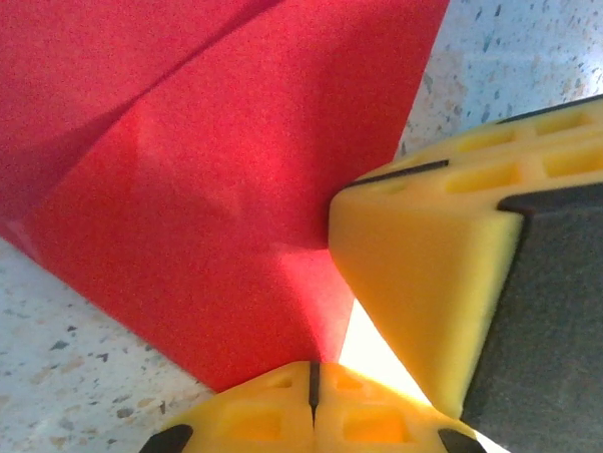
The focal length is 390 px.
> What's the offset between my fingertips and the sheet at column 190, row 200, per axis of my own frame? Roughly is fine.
0.02 m left, 0.05 m up, 0.01 m back
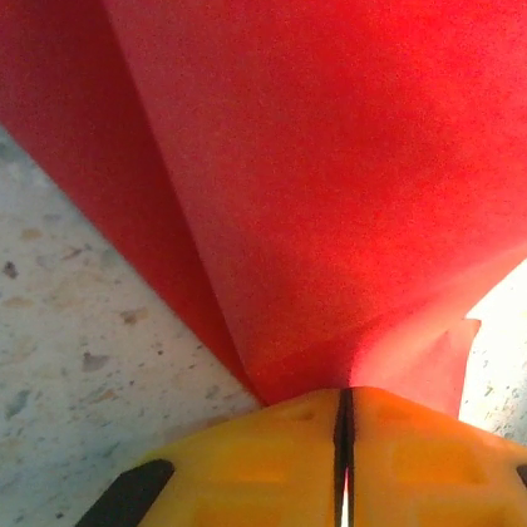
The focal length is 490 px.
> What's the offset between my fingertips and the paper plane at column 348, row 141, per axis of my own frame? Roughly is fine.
0.00 m right, 0.05 m up, 0.01 m forward
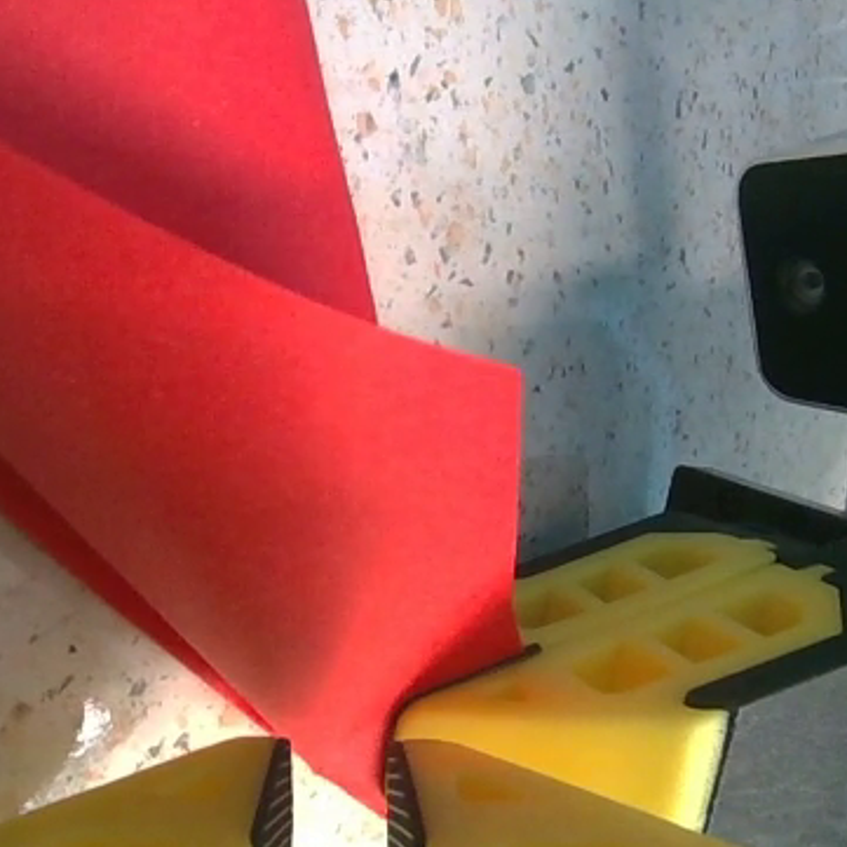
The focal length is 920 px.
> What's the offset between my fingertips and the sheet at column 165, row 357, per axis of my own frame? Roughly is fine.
0.02 m left, 0.04 m up, 0.01 m forward
